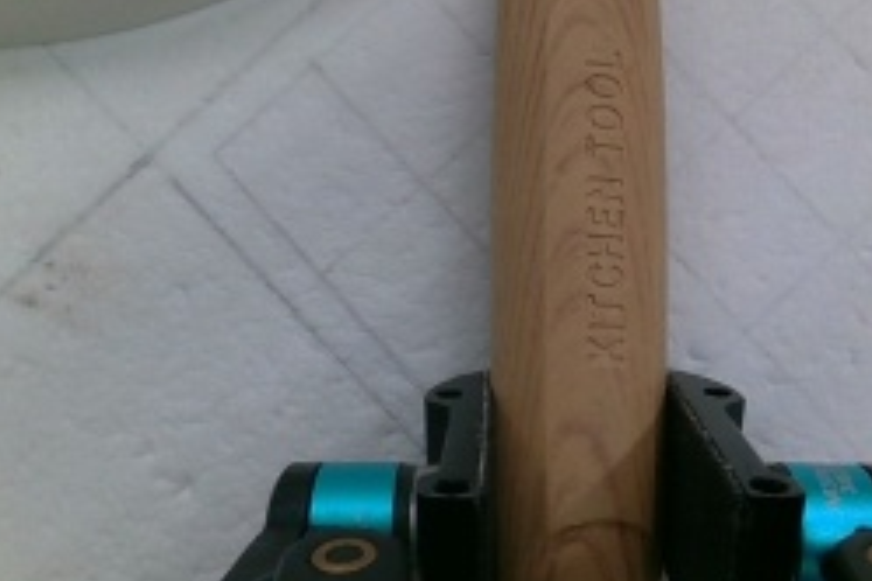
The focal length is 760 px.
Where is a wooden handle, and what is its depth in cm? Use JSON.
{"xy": [579, 99], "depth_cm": 8.2}
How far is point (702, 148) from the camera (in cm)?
11.2
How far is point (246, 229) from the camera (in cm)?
11.1
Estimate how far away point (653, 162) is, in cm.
8.4
